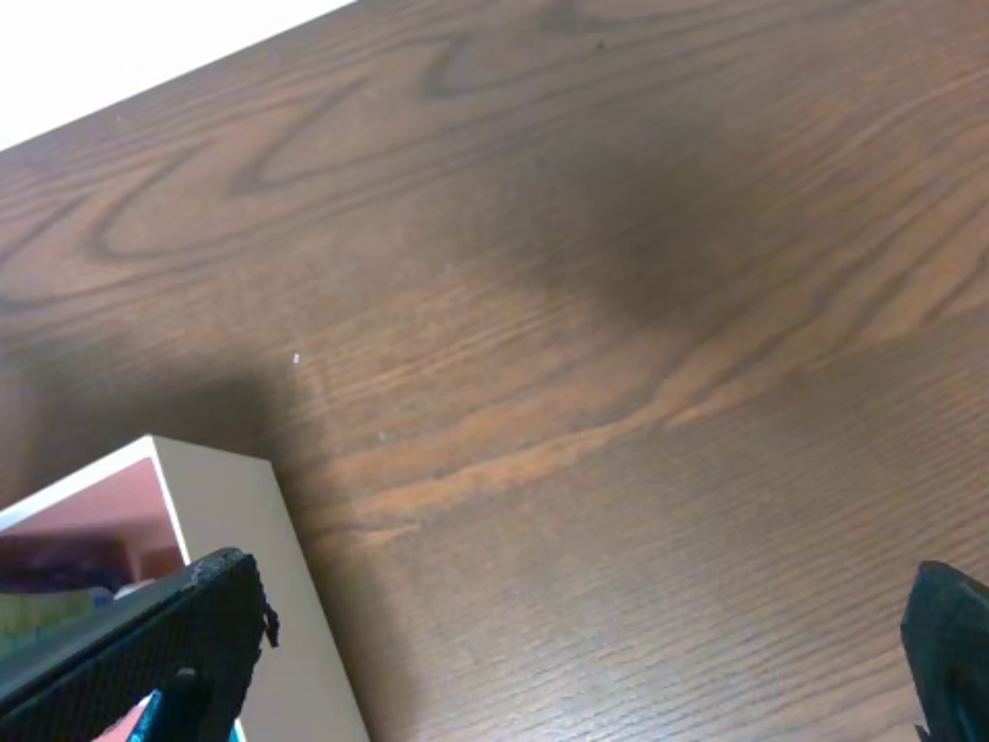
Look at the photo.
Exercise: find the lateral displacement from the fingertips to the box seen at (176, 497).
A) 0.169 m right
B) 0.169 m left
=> B) 0.169 m left
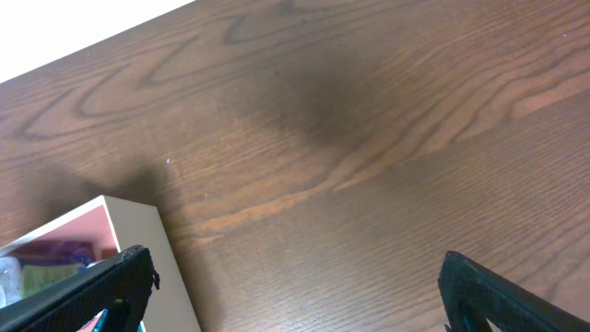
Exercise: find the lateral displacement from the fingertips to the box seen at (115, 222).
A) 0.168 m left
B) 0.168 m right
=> A) 0.168 m left
